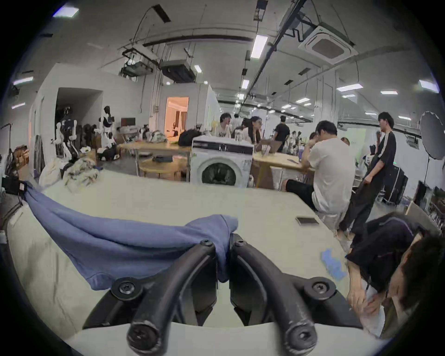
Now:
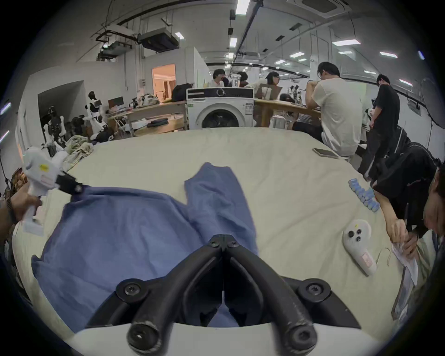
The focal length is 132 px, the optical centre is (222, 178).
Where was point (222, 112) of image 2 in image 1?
[222, 164]
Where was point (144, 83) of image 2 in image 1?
[157, 110]
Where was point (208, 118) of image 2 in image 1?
[209, 167]
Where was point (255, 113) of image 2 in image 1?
[252, 168]
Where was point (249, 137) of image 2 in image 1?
[240, 202]
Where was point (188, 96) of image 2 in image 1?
[193, 146]
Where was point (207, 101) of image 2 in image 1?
[210, 154]
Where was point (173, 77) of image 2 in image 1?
[185, 108]
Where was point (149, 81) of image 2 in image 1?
[162, 109]
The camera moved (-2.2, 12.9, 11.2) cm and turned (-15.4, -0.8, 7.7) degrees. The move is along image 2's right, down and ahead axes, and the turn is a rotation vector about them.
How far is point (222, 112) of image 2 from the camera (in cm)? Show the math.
In image 1: (222, 164)
Lens distortion: too large to triangulate
Estimated depth: about 109.2 cm
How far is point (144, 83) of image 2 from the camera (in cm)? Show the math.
In image 1: (157, 110)
Lens distortion: too large to triangulate
Estimated depth: about 421.1 cm
